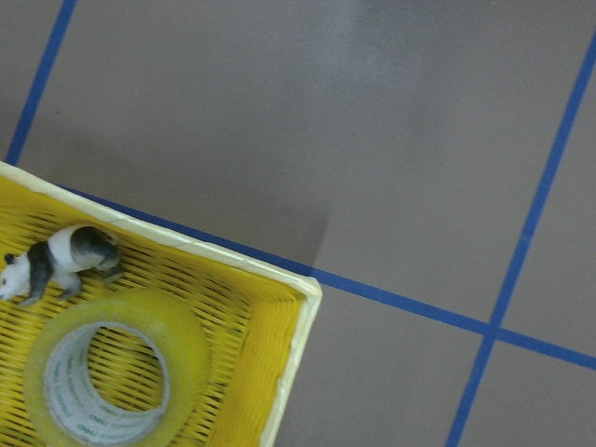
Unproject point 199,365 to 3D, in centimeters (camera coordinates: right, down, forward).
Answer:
(-6.8, 9.9, 29.6)

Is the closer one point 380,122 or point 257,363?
point 257,363

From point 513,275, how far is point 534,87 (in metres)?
0.153

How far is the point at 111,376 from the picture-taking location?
0.321m

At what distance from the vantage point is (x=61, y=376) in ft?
0.964

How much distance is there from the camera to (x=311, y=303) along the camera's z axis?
0.237 meters

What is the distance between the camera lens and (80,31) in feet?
1.076

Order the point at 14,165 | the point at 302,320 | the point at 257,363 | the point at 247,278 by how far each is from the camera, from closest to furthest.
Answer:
the point at 302,320 → the point at 247,278 → the point at 257,363 → the point at 14,165

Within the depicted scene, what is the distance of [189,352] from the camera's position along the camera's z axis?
280 millimetres

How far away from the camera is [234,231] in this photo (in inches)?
13.21

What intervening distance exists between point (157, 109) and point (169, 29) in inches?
2.47

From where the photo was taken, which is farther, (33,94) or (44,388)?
(33,94)

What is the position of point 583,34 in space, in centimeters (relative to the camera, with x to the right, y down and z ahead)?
(23.3, -15.3, 34.8)

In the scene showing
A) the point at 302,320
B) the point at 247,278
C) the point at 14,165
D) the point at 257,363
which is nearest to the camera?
the point at 302,320

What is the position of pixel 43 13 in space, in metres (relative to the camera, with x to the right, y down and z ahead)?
(-0.195, -0.159, 0.326)

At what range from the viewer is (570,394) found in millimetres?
351

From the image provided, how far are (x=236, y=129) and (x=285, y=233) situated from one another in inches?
3.52

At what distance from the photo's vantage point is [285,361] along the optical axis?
242mm

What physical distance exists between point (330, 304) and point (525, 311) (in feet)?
0.524

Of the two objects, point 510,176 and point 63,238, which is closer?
point 63,238

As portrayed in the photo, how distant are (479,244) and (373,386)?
0.142 m

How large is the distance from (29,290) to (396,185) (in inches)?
10.79

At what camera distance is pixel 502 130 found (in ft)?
1.135
